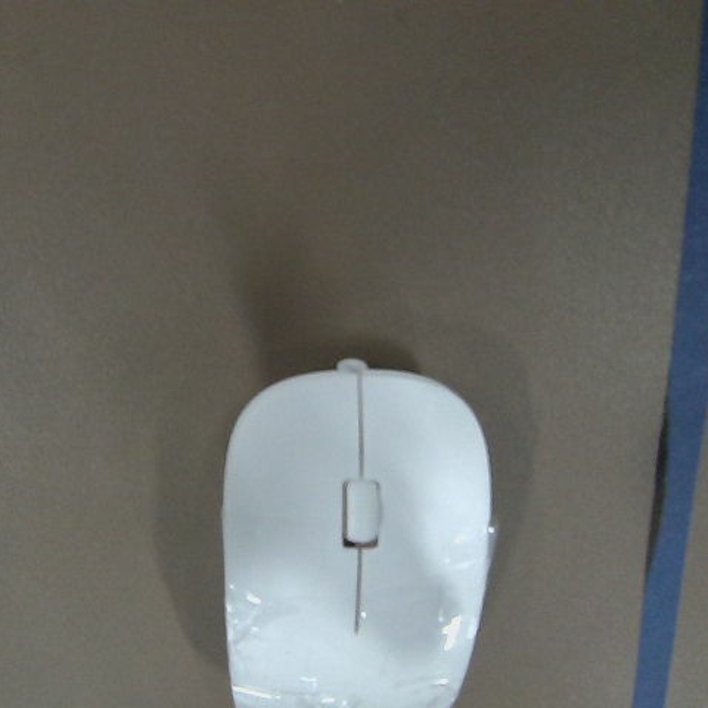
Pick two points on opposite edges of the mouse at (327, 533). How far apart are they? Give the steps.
Actual size ≈ 5.8 cm
Opposite edges: (223, 533), (491, 533)
Size in the image = 491 - 223 = 268 px
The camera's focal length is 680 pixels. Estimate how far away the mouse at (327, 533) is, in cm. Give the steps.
Distance from the camera = focal length × actual size / size in the image = 680 × 5.8 / 268 = 14.7 cm
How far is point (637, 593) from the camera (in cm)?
18.5
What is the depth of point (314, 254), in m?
0.137
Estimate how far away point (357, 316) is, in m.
0.144
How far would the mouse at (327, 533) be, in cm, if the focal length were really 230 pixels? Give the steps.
Distance from the camera = focal length × actual size / size in the image = 230 × 5.8 / 268 = 5.0 cm
